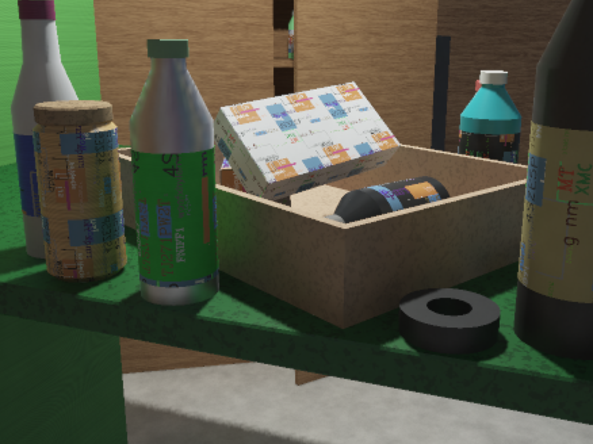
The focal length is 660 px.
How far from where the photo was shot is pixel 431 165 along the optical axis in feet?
2.486

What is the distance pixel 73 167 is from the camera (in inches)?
21.10

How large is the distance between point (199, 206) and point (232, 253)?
80mm

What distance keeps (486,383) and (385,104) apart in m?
1.305

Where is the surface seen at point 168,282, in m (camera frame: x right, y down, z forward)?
(-0.098, 0.046, 0.514)

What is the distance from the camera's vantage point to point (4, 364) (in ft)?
3.625

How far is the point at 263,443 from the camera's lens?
1503 mm

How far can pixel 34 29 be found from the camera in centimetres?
58.6

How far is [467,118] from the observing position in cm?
73.7

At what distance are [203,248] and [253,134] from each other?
5.97 inches

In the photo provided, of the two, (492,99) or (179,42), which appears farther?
(492,99)

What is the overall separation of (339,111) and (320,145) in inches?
2.39

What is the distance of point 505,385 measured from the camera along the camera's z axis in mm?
421

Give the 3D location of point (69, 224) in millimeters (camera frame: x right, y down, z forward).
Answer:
(-184, 1, 548)

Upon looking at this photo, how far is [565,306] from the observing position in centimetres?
42.1
